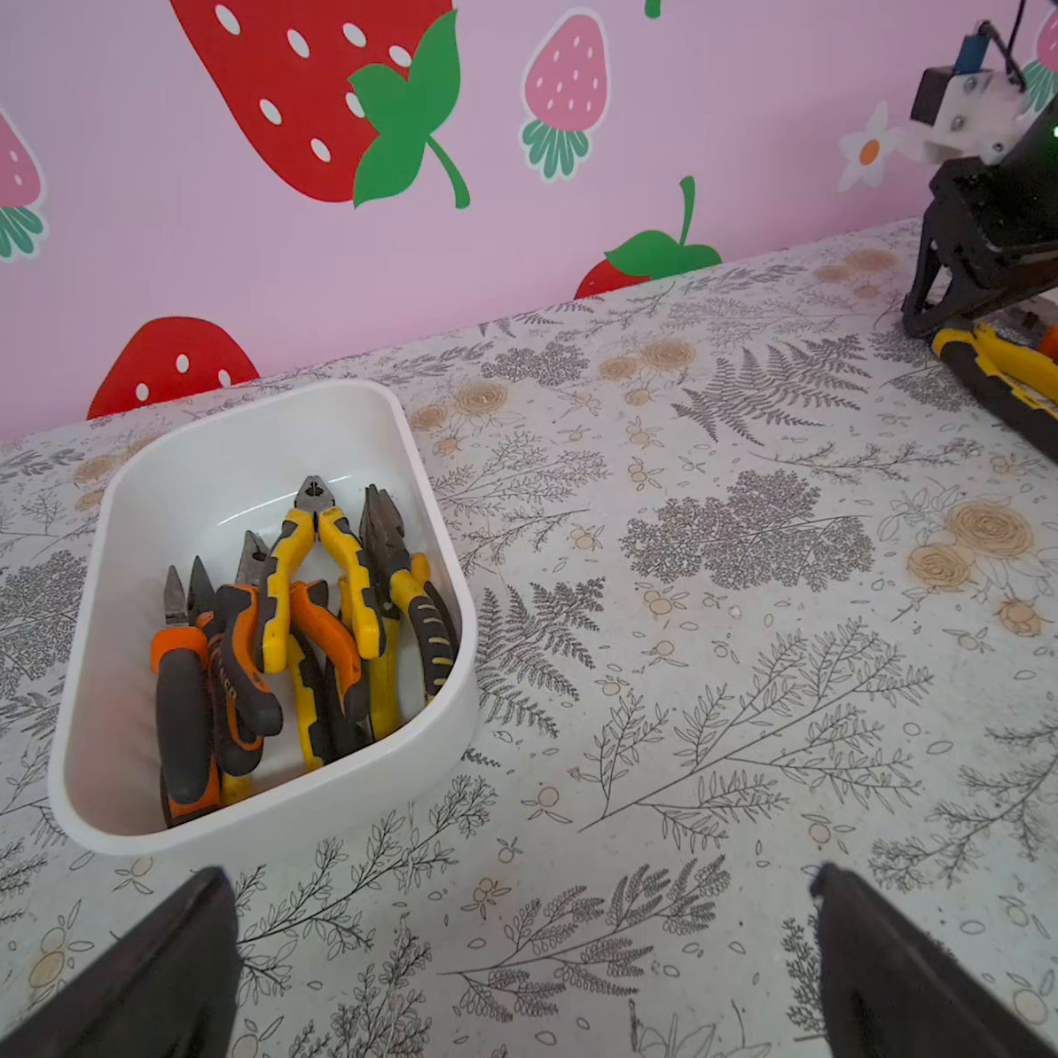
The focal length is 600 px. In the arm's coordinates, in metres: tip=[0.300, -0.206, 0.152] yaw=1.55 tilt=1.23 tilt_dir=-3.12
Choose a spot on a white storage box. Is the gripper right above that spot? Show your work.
White storage box: pixel (210, 481)
Spot straight below the gripper: (592, 1029)
Gap right in the picture ≈ -0.207 m
Gap up in the picture ≈ 0.243 m
Picture right, in the arm's axes = (cos(yaw), sin(yaw)) = (cos(1.55), sin(1.55)) = (0.021, 1.000)
Picture up, in the arm's axes = (-sin(yaw), cos(yaw)) = (-1.000, 0.021)
Move = gap right * picture right + gap up * picture up = -0.207 * (0.021, 1.000) + 0.243 * (-1.000, 0.021) = (-0.247, -0.202) m
Target = tip + move = (0.300, -0.206) + (-0.247, -0.202) = (0.053, -0.408) m
Distance to move = sqrt((-0.247)^2 + (-0.202)^2) = 0.319 m
Lined up (within 0.02 m)? 0.319 >= 0.02, so no
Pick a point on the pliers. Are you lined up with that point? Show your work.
Pliers: pixel (405, 592)
Spot straight below the gripper: (592, 1029)
Gap right in the picture ≈ -0.073 m
Gap up in the picture ≈ 0.147 m
Picture right, in the arm's axes = (cos(yaw), sin(yaw)) = (cos(1.55), sin(1.55)) = (0.021, 1.000)
Picture up, in the arm's axes = (-sin(yaw), cos(yaw)) = (-1.000, 0.021)
Move = gap right * picture right + gap up * picture up = -0.073 * (0.021, 1.000) + 0.147 * (-1.000, 0.021) = (-0.149, -0.070) m
Target = tip + move = (0.300, -0.206) + (-0.149, -0.070) = (0.151, -0.276) m
Distance to move = sqrt((-0.149)^2 + (-0.070)^2) = 0.165 m
Lined up (within 0.02 m)? 0.165 >= 0.02, so no
